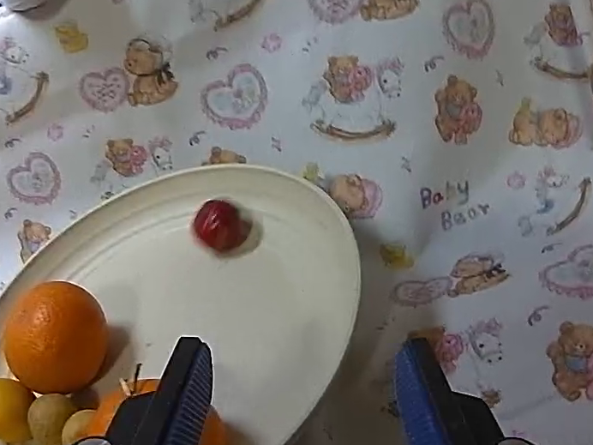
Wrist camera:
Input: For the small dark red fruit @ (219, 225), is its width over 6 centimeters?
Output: No
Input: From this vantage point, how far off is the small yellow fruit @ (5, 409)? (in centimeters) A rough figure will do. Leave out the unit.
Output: 18
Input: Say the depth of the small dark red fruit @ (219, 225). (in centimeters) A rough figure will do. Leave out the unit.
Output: 24
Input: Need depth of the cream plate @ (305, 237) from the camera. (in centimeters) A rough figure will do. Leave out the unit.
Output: 23
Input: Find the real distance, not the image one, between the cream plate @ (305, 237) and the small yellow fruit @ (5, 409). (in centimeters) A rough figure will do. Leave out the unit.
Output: 15
